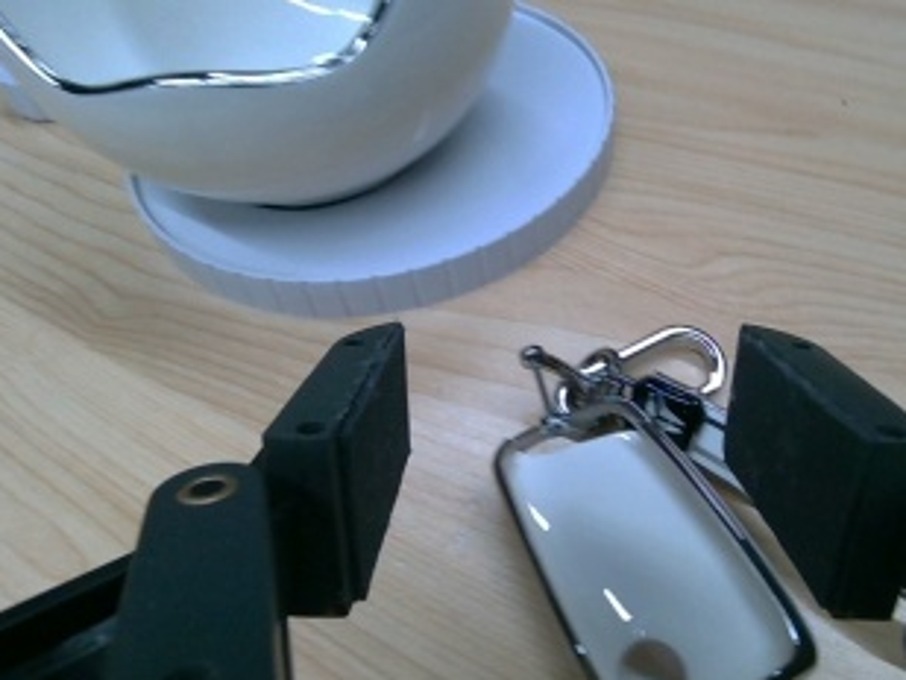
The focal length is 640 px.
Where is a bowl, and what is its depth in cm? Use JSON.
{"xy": [262, 101], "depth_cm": 13.6}
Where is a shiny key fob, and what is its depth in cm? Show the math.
Location: (681, 619)
Opposite edges: (560, 615), (730, 510)
Apparent size = √((730 − 560)² + (615 − 510)²) = 200 px
Physical size ≈ 3.8 cm
Depth = focal length × physical size / apparent size = 640 × 3.8 / 200 = 12.2 cm
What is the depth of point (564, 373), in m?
0.16
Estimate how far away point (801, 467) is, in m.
0.08
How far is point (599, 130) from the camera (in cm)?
21.1
